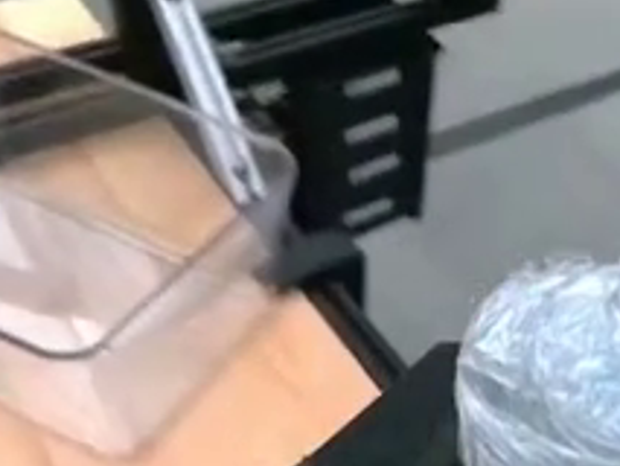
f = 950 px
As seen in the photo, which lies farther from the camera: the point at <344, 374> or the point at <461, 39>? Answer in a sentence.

Between the point at <344, 374> and the point at <461, 39>, the object deeper in the scene is the point at <461, 39>.

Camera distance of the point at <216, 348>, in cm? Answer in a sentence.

The camera is separated from the point at <216, 348> by 50.1 centimetres.

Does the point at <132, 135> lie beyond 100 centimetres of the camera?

Nope

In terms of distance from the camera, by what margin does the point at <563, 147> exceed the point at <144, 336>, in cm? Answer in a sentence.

Subtracting the depth of the point at <144, 336> from that of the point at <563, 147> gives 152.4 centimetres.

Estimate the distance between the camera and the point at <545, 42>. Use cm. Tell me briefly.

The depth of the point at <545, 42> is 223.5 centimetres.

